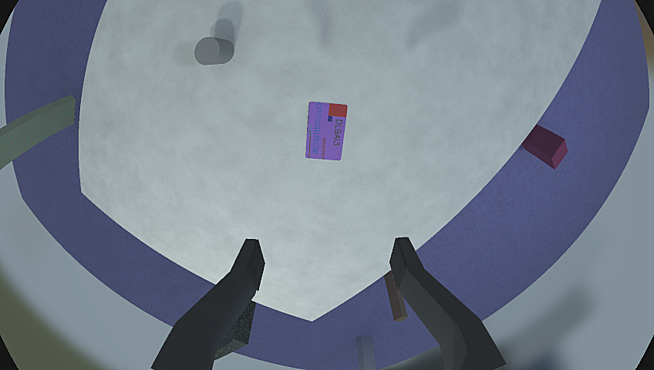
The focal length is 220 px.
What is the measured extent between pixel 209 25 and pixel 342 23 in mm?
186

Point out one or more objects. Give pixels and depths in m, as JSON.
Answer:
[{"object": "card", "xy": [325, 130], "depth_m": 0.315}, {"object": "cylinder", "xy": [214, 51], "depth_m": 0.209}]

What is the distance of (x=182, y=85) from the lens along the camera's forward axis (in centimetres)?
26.8

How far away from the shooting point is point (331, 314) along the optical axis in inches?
84.45

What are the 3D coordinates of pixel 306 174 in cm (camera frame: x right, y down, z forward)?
(-3.2, -1.6, 35.1)

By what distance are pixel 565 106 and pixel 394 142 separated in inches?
79.95

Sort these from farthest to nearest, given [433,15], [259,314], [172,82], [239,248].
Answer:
[259,314]
[239,248]
[172,82]
[433,15]

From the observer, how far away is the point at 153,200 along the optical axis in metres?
0.373

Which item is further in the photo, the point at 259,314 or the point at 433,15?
the point at 259,314

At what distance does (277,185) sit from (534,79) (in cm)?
51.6

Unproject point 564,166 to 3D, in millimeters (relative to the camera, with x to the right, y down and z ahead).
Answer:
(2275, -173, 1261)

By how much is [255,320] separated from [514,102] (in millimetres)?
2924

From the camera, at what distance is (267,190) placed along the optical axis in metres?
0.365

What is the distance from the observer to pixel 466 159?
34.0 cm

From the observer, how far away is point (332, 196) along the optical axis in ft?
1.223

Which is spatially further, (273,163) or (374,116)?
(273,163)

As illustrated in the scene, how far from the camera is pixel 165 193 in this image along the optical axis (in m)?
0.366

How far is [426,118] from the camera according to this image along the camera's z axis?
12.01 inches
